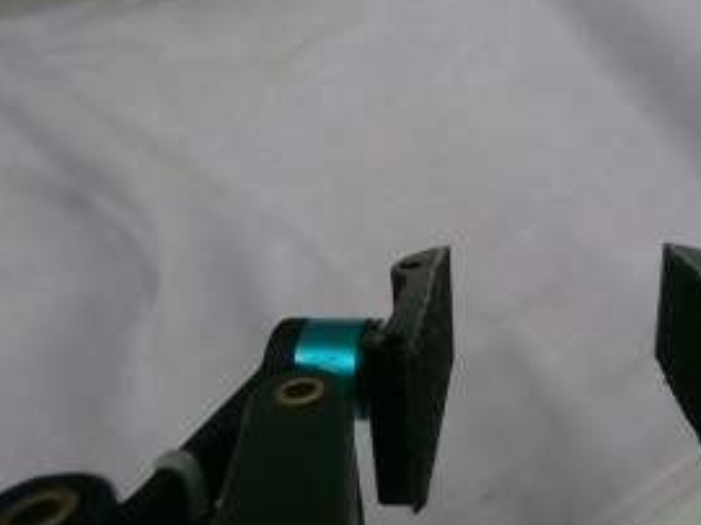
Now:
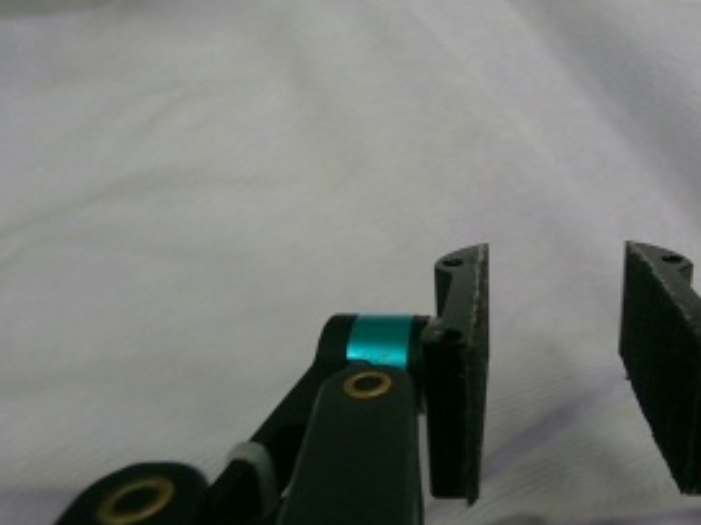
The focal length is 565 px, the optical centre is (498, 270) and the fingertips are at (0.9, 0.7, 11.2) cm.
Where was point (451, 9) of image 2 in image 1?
[479, 0]
